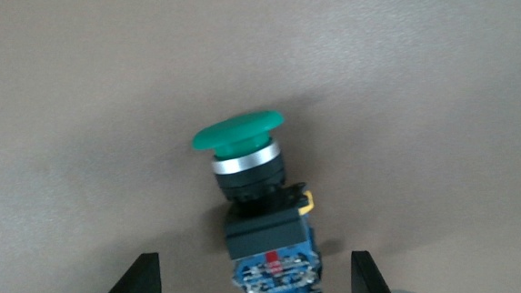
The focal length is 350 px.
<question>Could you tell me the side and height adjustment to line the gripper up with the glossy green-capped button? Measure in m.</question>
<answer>0.007 m left and 0.060 m up, then it's aligned.</answer>
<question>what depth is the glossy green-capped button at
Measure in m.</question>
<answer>About 0.143 m from the camera.</answer>
